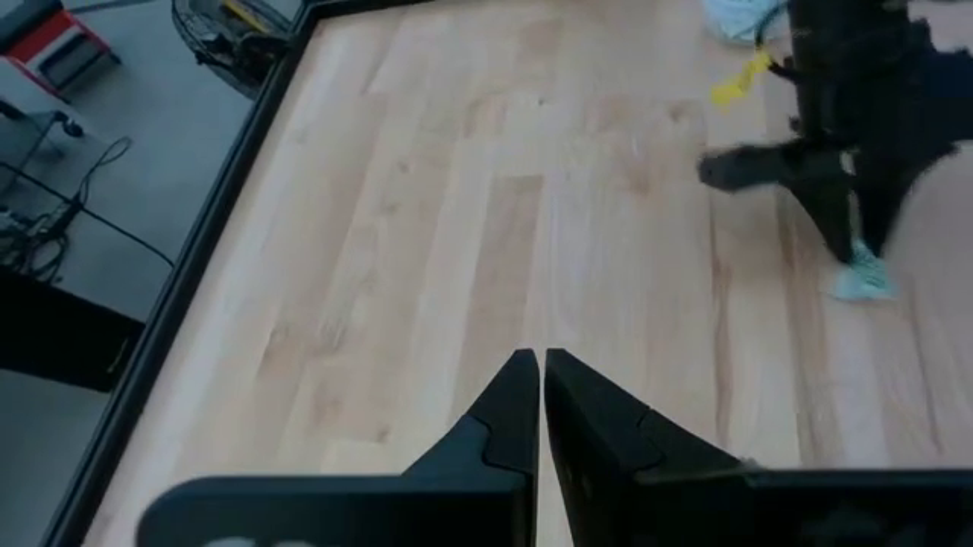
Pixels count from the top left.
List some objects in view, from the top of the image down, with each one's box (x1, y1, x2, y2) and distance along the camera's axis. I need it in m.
1. black equipment: [698, 0, 973, 263]; 0.274 m
2. red and black stool: [0, 0, 120, 103]; 2.466 m
3. yellow object: [712, 50, 772, 106]; 0.436 m
4. black equipment: [0, 267, 144, 394]; 1.437 m

